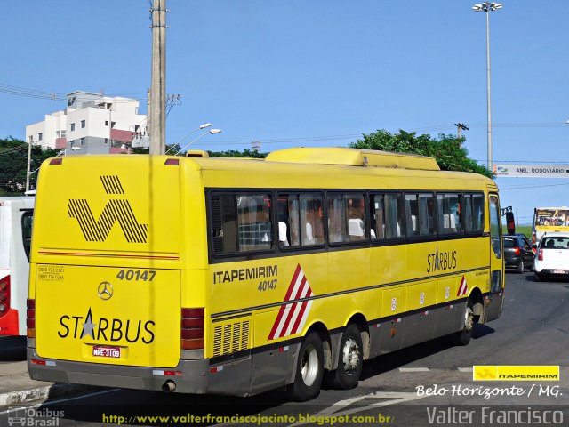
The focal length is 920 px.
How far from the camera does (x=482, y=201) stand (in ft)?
58.0

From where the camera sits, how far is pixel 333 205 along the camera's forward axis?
40.4 feet

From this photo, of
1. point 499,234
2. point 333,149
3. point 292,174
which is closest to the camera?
point 292,174

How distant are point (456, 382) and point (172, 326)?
16.9ft

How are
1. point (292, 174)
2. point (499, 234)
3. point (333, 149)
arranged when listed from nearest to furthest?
1. point (292, 174)
2. point (333, 149)
3. point (499, 234)

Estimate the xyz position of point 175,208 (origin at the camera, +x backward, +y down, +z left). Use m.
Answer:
(-9.55, -0.05, 1.14)

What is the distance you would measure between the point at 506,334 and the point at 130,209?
35.4 feet

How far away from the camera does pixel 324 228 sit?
12.0 meters

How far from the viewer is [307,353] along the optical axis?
11555 millimetres

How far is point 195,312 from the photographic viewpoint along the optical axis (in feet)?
30.6

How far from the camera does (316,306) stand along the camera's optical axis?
11.6m

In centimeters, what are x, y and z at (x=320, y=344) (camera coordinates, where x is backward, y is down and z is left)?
(-1175, 168, -46)

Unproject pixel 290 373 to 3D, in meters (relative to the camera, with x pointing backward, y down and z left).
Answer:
(-10.98, 1.91, -0.07)

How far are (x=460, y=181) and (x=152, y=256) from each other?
870 centimetres

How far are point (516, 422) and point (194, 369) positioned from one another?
3.71 m

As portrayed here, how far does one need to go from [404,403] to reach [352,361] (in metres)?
1.42

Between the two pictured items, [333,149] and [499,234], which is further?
[499,234]

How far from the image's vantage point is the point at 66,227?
10.2 metres

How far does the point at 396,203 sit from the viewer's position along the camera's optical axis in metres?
14.2

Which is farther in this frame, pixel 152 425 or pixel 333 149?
pixel 333 149

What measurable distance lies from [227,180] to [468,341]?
852cm

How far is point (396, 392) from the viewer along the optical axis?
1209cm

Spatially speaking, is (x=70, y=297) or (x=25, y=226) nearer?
(x=70, y=297)
